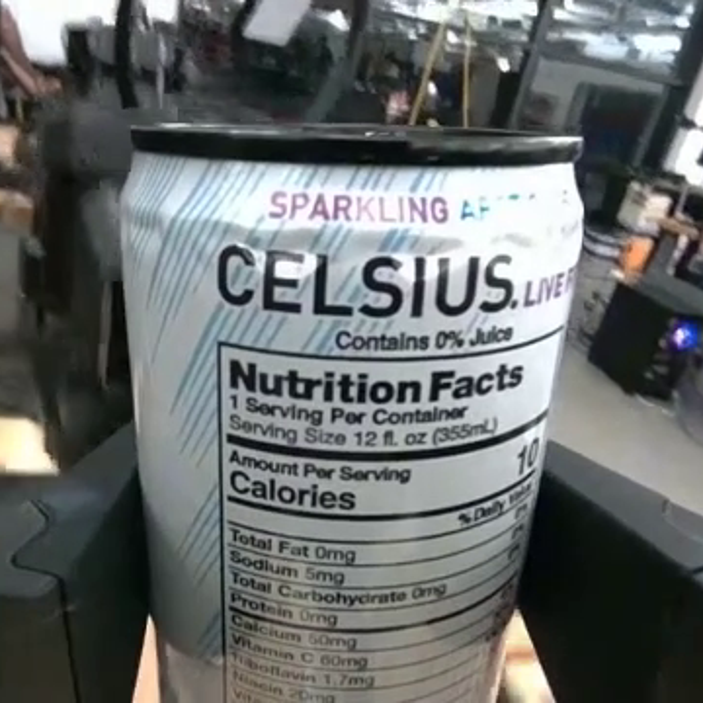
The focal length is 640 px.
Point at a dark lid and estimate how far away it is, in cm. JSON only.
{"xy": [385, 145], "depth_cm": 6.1}
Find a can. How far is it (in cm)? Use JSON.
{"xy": [350, 252], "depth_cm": 6.3}
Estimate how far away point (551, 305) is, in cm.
7.2
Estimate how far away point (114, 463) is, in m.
0.086
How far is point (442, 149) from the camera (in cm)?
6.2
